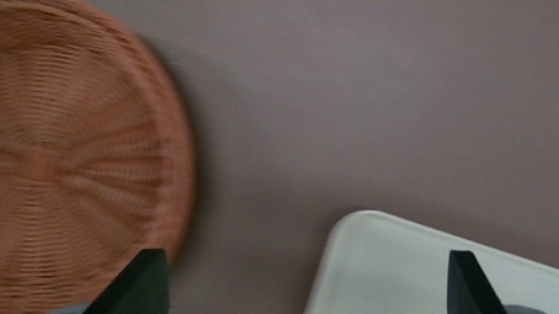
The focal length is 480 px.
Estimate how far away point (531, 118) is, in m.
0.42
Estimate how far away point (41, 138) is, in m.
0.42
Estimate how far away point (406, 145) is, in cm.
42.2
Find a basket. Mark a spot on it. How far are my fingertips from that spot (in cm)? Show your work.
Where the fingertips would meet: pixel (311, 256), depth ≈ 16.3 cm
Basket: pixel (48, 160), depth ≈ 42.0 cm
Ahead = object depth − fingertip depth = 42.0 − 16.3 = 25.7 cm
Right of the fingertips ≈ -25.2 cm
Down from the fingertips ≈ -0.2 cm
Straight-line distance = √(ahead² + right² + down²) = √(25.7² + (-25.2)² + (-0.2)²) = 36.0 cm
